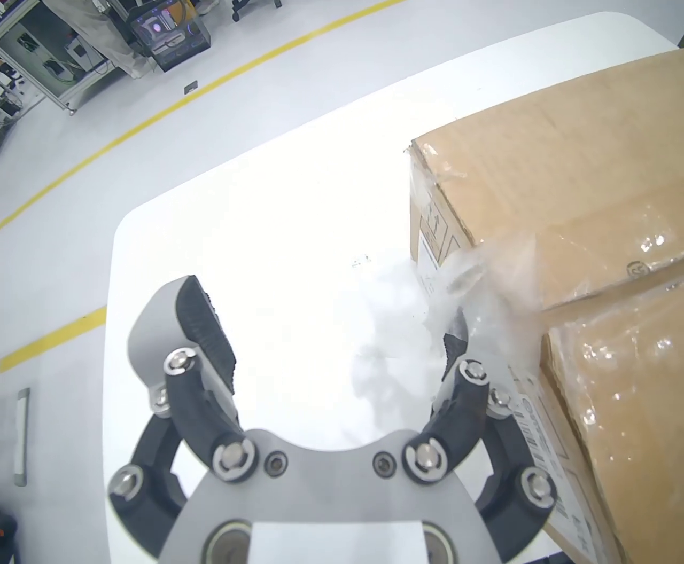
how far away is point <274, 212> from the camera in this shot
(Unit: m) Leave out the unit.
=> 0.373
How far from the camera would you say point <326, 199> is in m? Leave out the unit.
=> 0.358
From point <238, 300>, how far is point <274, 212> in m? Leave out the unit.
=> 0.138
